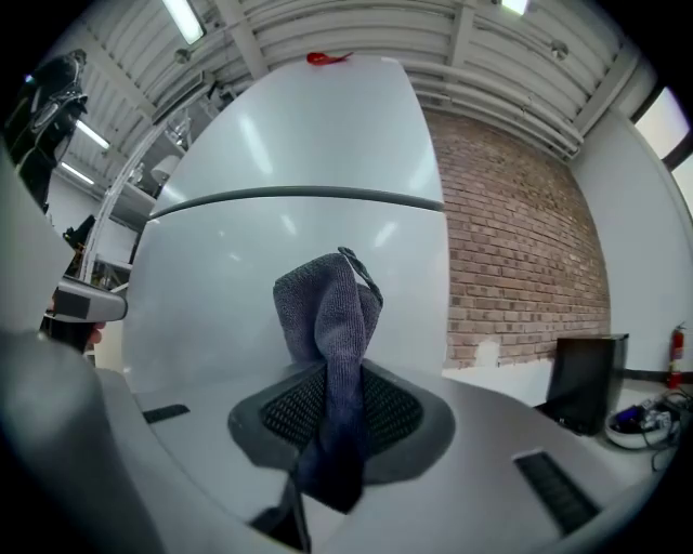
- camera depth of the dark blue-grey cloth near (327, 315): 101 millimeters
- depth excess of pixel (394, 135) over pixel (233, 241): 24 millimeters
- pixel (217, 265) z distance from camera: 143 millimeters
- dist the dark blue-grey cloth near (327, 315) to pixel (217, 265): 132 millimeters
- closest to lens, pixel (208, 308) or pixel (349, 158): pixel (208, 308)
